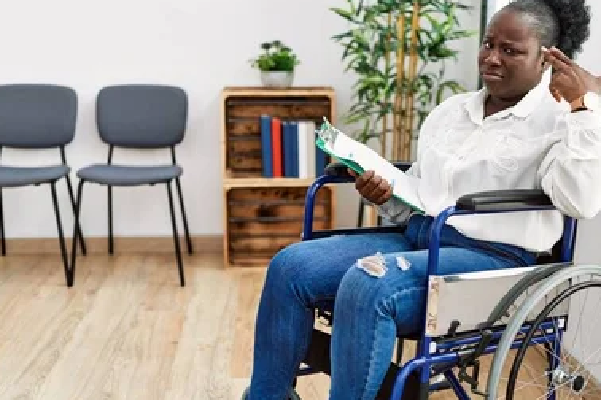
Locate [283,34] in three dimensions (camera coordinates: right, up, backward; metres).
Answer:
(-0.07, 0.73, -4.03)

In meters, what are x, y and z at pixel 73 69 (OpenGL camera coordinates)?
(-0.99, 0.57, -4.04)

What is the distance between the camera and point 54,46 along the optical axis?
4.01m

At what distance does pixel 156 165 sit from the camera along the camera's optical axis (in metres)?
3.93

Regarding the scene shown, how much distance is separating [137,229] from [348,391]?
2541 mm

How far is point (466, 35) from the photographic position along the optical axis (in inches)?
139

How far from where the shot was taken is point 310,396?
8.48 ft

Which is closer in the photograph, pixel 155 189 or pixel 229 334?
pixel 229 334

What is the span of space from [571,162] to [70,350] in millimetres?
1835

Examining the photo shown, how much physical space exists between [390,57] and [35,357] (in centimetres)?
185

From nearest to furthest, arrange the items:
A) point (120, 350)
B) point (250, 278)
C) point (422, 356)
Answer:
point (422, 356), point (120, 350), point (250, 278)

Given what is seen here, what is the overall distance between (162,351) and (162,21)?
1663 millimetres

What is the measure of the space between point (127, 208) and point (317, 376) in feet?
5.74

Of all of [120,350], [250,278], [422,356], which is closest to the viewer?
[422,356]

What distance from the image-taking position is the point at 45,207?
4.15 meters

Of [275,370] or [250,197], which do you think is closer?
[275,370]

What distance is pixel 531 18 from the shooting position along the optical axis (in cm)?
198

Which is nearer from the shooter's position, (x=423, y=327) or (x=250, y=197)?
(x=423, y=327)

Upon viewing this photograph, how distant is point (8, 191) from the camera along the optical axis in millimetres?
4137

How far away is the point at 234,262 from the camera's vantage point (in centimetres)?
395

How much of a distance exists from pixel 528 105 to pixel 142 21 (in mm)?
2402

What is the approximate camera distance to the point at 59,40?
13.2 feet

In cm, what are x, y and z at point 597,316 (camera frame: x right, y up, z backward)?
(83, -33, -249)
